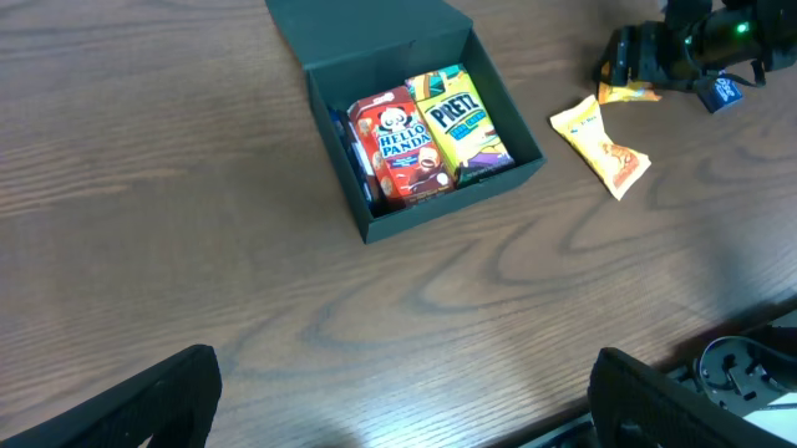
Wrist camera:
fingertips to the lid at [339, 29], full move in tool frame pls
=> 7.0 centimetres left, then 7.0 centimetres up, then 43.2 centimetres forward.
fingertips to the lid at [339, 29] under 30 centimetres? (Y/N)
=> N.
